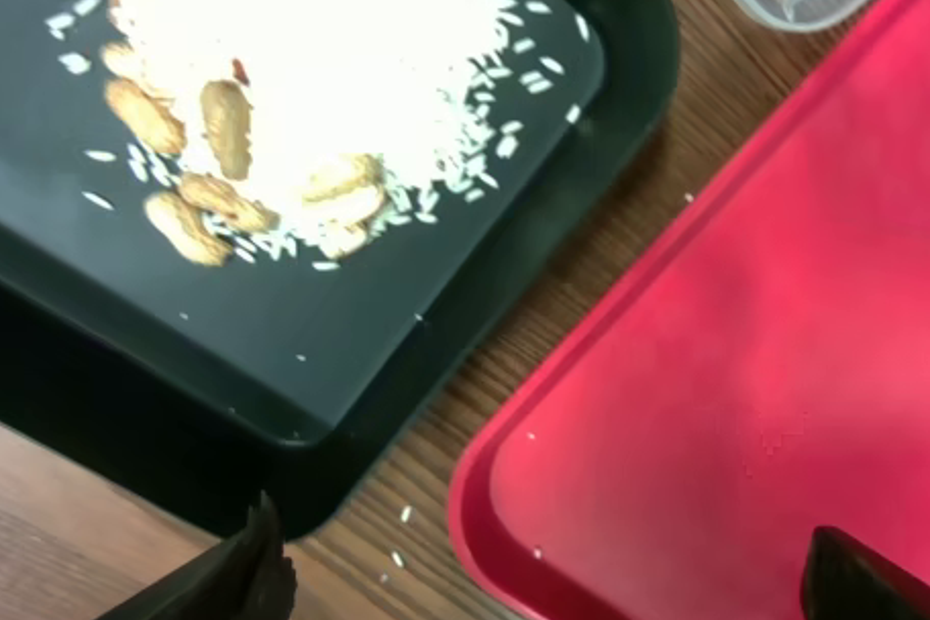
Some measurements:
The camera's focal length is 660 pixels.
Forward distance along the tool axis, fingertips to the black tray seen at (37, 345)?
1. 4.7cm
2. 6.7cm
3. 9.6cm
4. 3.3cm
3.
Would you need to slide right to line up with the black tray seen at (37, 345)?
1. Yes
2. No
2.
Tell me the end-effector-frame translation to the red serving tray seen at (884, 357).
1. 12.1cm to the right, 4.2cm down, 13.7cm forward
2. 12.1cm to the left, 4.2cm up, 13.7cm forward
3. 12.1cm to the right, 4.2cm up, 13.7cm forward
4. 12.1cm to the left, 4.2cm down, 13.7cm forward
1.
